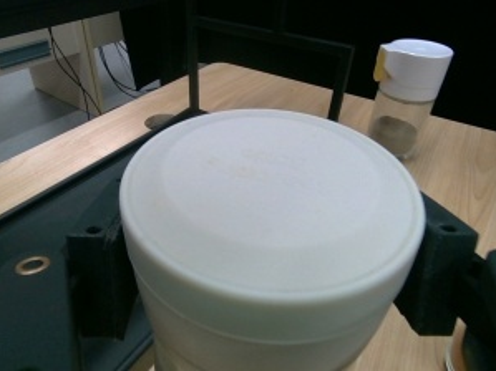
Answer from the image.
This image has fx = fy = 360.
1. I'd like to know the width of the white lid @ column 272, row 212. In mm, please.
55mm
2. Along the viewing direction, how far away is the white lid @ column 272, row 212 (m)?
0.066m
